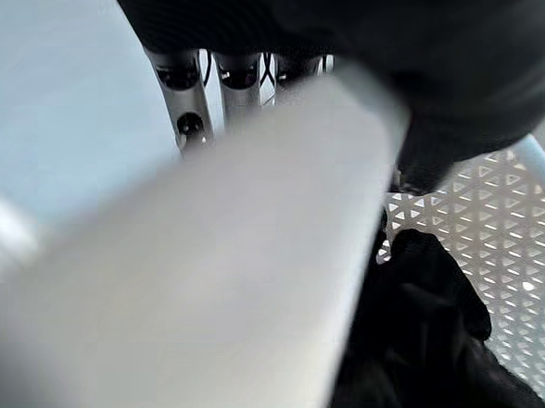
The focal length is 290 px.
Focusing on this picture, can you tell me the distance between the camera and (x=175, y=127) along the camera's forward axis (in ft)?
0.381

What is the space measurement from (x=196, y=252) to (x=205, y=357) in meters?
0.025

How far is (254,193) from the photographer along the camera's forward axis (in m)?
0.073

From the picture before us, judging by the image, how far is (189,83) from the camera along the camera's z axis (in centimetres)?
12.3

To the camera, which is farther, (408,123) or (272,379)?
(408,123)

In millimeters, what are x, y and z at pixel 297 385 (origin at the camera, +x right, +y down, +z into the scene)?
(6, 44, 67)

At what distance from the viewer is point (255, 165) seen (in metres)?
0.072

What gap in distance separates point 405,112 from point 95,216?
10.2 centimetres

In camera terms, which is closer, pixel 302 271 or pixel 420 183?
pixel 302 271

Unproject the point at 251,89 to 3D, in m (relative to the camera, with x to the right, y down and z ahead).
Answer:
(-0.008, -0.046, 0.120)

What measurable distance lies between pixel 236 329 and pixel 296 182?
4.5 cm

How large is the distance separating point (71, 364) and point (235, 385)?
0.033 meters

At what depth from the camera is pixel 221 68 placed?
0.117 meters

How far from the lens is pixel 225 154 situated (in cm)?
7.0

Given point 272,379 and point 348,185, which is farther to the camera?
point 348,185

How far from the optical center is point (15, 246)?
0.240 metres

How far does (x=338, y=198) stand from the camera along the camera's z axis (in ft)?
0.333

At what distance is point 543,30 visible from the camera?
44 millimetres

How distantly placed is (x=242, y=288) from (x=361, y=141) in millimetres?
76

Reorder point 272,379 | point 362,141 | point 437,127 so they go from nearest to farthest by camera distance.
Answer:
point 272,379, point 437,127, point 362,141

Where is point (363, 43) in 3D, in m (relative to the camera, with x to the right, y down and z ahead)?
(0.016, -0.027, 0.051)

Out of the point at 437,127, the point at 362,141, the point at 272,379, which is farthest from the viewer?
the point at 362,141

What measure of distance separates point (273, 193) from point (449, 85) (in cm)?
4.8
